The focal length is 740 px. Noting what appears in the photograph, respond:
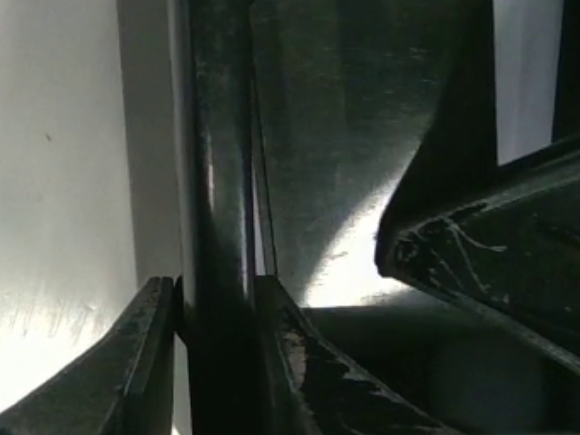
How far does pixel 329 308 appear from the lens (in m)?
0.186

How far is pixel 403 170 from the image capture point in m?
0.184

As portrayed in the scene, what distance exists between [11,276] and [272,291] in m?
0.070

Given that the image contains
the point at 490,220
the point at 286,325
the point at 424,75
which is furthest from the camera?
the point at 424,75

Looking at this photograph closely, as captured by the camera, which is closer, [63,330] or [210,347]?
[210,347]

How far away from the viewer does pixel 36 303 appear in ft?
0.552

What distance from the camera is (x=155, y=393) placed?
3.43 inches

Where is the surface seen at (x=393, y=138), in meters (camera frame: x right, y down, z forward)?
(0.025, -0.019, 0.181)

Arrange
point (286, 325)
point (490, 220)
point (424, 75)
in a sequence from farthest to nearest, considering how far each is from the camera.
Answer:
point (424, 75) > point (490, 220) > point (286, 325)

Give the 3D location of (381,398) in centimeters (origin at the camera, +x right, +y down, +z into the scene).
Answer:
(1.0, 2.1, 8.8)

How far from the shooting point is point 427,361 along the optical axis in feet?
0.633

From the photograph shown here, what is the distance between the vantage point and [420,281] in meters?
0.171

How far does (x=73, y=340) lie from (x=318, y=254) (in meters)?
0.063

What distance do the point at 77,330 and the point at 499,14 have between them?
12.8 cm

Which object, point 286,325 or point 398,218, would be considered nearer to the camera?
point 286,325

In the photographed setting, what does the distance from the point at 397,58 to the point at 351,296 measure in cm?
5.9

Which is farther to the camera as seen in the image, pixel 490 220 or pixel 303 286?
pixel 303 286

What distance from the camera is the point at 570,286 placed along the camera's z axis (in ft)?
0.500

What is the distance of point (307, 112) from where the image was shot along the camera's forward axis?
172 mm

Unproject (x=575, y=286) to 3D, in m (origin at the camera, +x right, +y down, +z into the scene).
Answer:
(0.056, 0.014, 0.152)

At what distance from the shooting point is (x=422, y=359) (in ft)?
0.632

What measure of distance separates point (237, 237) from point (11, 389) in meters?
0.090

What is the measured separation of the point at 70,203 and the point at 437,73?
0.305 ft
